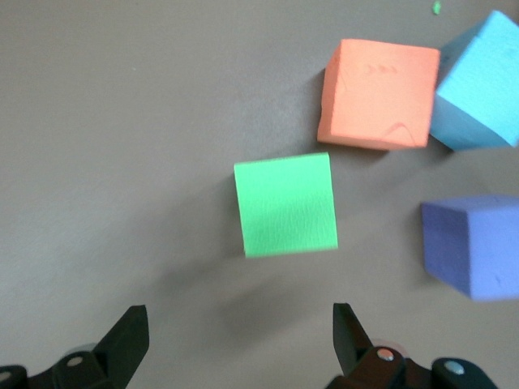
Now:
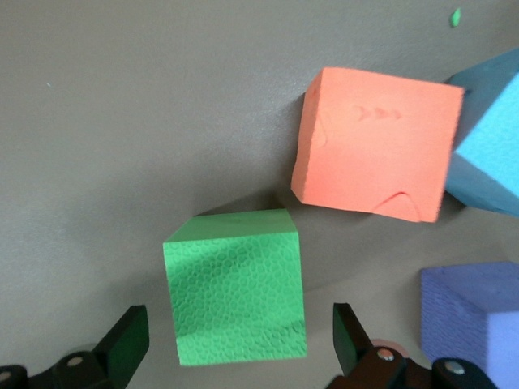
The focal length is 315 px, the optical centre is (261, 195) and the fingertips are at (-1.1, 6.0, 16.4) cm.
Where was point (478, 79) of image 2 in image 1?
[453, 49]
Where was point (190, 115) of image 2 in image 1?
[240, 87]
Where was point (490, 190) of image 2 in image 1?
[465, 125]
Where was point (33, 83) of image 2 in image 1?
[123, 69]
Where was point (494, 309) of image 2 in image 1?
[472, 209]
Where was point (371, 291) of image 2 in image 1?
[382, 221]
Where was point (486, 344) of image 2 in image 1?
[468, 236]
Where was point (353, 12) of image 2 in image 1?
[359, 7]
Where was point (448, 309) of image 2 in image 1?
[441, 223]
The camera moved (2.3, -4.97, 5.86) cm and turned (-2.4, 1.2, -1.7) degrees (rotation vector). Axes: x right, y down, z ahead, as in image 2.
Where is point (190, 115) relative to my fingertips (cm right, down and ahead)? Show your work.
Same point in image 1: (240, 87)
Lens distortion: small
With the camera's turn undone = (240, 87) rotated by (2.4, -1.2, 1.7) degrees = (236, 71)
Disparity in x = 236 − 190 = 46 px
Pixels from centre = 236 − 261 = -25 px
Depth = (focal length × move right − pixels from centre × move ahead) ÷ disparity = (315 × 2.3 − (-25) × 5.86) ÷ 46 = (724.5 − (-146.5)) ÷ 46 = 871 ÷ 46 = 18.9 cm
Right of the camera = (x − centre x) × depth ÷ focal length = (190 − 261) × 18.9 ÷ 315 = -4.3 cm
Down from the camera = (y − centre y) × depth ÷ focal length = (115 − 195) × 18.9 ÷ 315 = -4.8 cm
From the fingertips = (right, down, depth) − fingertips = (-4.3, -4.8, 18.9) − (-1.1, 6.0, 16.4) = (-3.2, -10.8, 2.5) cm
Would the fingertips close on that exact spot? no
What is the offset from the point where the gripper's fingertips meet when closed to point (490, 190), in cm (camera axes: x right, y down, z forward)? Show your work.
Same point in image 1: (465, 125)
Lens distortion: small
With the camera's turn undone = (465, 125) rotated by (2.4, -1.2, 1.7) degrees = (460, 118)
Disparity in y = 118 − 190 = -72 px
Pixels from centre = 118 − 195 = -77 px
Depth = (focal length × move down − pixels from centre × move ahead) ÷ disparity = (315 × (-4.97) − (-77) × 5.86) ÷ (-72) = (-1565.55 − (-451.22)) ÷ (-72) = -1114.33 ÷ (-72) = 15.5 cm
Right of the camera ≈ 11.4 cm
Down from the camera ≈ -0.2 cm
From the fingertips = (right, down, depth) − fingertips = (11.4, -0.2, 15.5) − (-1.1, 6.0, 16.4) = (12.5, -6.2, -0.9) cm
Would the fingertips close on that exact spot? no
